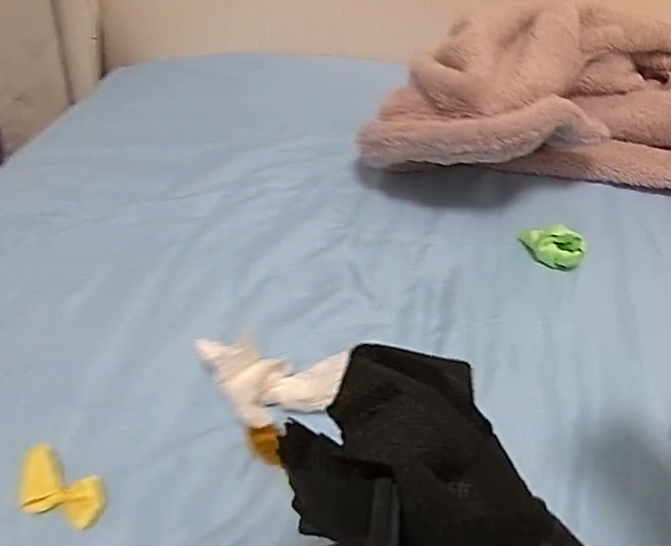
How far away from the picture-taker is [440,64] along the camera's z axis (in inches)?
19.41

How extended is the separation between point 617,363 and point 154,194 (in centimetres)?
46.6

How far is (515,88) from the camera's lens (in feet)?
1.516

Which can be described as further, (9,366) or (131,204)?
(131,204)

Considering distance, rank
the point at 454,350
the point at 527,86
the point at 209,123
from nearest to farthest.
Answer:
1. the point at 454,350
2. the point at 527,86
3. the point at 209,123

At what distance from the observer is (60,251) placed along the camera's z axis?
1.751ft

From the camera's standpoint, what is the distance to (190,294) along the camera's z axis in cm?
47.1

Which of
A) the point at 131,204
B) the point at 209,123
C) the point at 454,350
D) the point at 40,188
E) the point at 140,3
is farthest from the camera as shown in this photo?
the point at 140,3

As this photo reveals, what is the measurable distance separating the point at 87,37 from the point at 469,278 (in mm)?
793

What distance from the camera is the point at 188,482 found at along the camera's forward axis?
34.3 cm

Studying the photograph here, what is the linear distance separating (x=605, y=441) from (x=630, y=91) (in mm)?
435

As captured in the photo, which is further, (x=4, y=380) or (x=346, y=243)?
(x=346, y=243)

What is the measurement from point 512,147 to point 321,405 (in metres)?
0.254

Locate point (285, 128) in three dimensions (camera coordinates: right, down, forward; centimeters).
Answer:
(-6.2, -17.2, 68.0)

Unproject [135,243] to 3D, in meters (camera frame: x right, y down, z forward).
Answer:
(-0.188, -0.031, 0.530)

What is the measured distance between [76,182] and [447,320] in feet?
1.503

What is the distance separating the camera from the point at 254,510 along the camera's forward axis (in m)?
0.327

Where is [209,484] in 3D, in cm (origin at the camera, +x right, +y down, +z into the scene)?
(-8.1, 12.8, 34.1)

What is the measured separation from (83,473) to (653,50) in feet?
2.363

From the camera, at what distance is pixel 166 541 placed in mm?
313

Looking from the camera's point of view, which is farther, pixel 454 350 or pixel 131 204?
pixel 131 204

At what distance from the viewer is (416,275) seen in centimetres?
47.4

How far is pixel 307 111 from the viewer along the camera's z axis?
0.714 m
